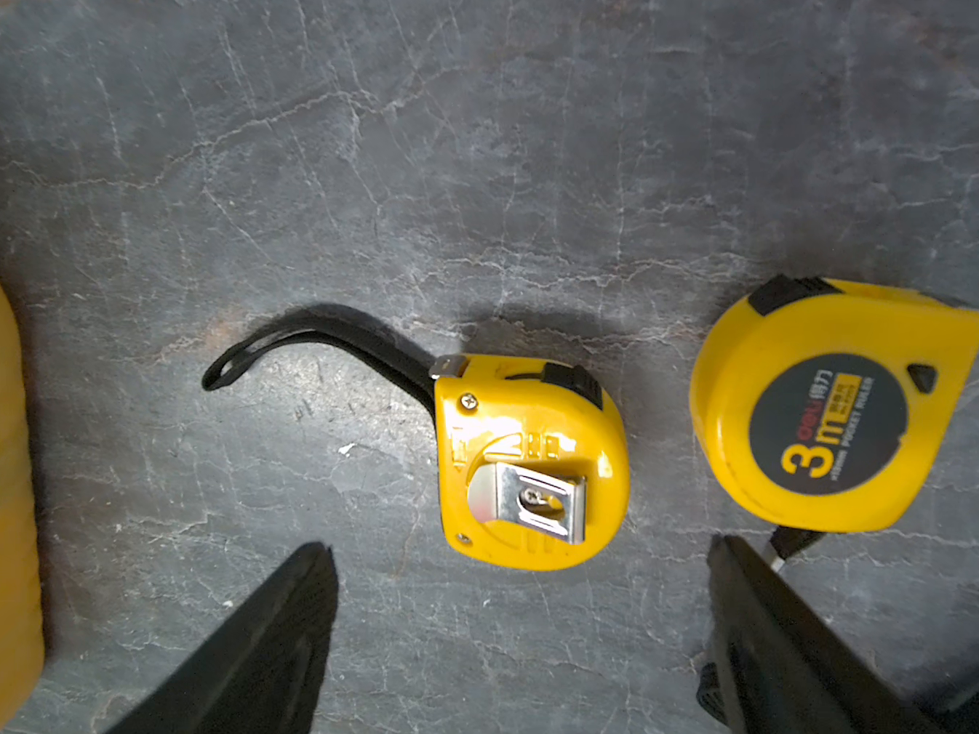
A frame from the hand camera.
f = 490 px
Operator question: how far should I jog the arm left/right and up/down to center on the tape measure seen at [830, 373]? I need it in cm. Positive means right and down.
(7.1, -2.5)

How far should I advance the hand so its fingertips are level with the tape measure seen at [830, 373]? I need it in cm.
3.2

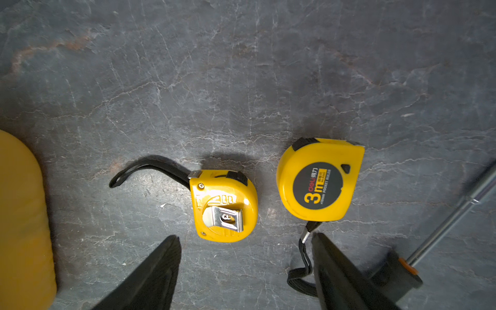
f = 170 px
How far should I advance the hand so its fingertips are level with the tape measure seen at [224, 198]? I need it in cm.
4.6

